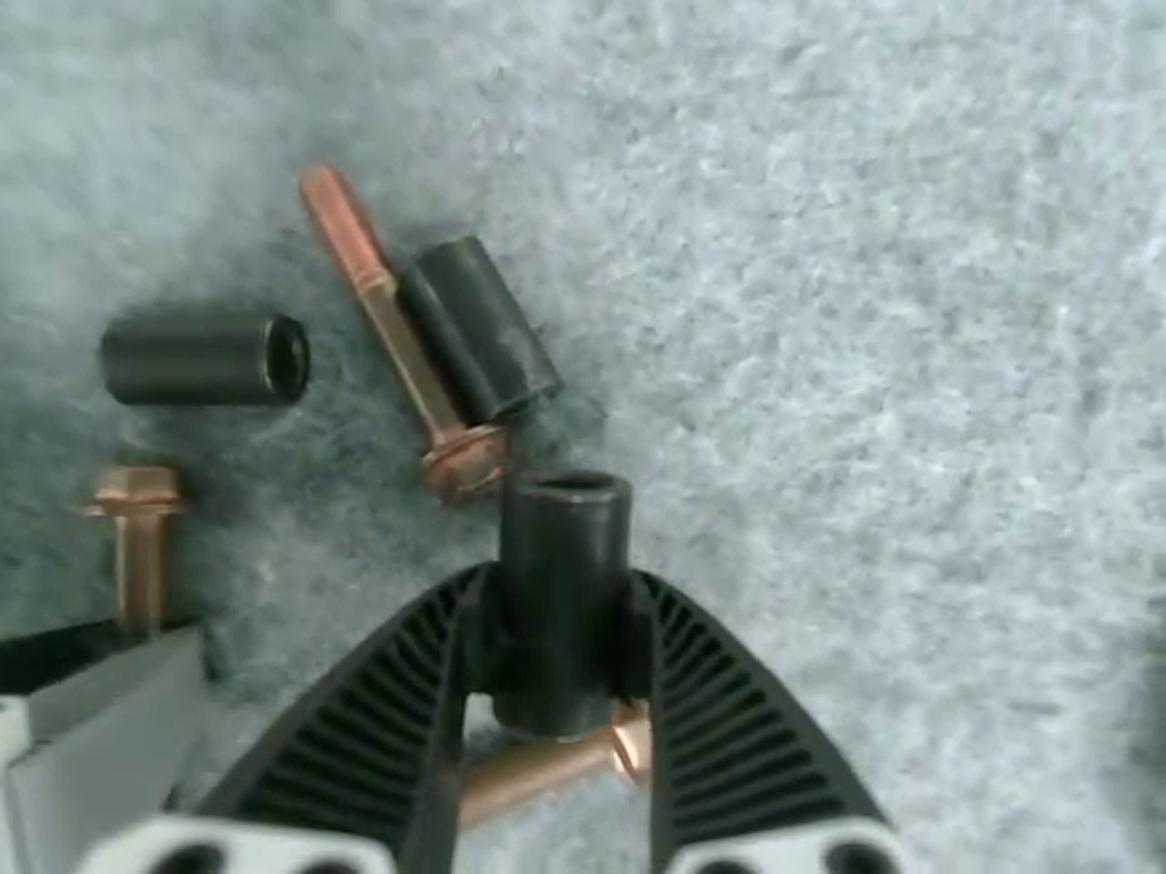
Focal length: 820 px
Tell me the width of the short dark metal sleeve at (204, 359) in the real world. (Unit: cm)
1.7 centimeters

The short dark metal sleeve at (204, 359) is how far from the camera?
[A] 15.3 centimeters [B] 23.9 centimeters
[A]

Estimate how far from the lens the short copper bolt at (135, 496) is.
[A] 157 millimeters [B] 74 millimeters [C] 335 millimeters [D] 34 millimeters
[A]

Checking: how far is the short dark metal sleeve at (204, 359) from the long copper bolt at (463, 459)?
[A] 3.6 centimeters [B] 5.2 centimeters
[B]

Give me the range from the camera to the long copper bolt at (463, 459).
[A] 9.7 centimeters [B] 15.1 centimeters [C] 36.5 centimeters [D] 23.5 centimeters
[B]

